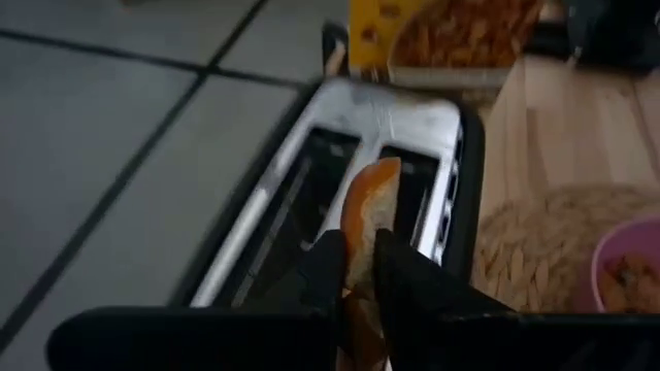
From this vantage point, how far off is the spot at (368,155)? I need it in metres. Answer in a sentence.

In this image, the depth of the spot at (368,155) is roughly 0.187 m.

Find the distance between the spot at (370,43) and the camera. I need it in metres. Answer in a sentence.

The depth of the spot at (370,43) is 0.381 m.

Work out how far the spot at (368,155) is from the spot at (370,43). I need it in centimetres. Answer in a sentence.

The 3D distance between the spot at (368,155) and the spot at (370,43) comes to 24.5 cm.

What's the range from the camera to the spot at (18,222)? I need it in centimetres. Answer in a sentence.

The spot at (18,222) appears at a camera distance of 138.8 cm.

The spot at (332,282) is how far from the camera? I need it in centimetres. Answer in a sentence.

The spot at (332,282) is at a depth of 6.9 cm.

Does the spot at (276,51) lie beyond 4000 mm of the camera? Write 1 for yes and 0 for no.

0

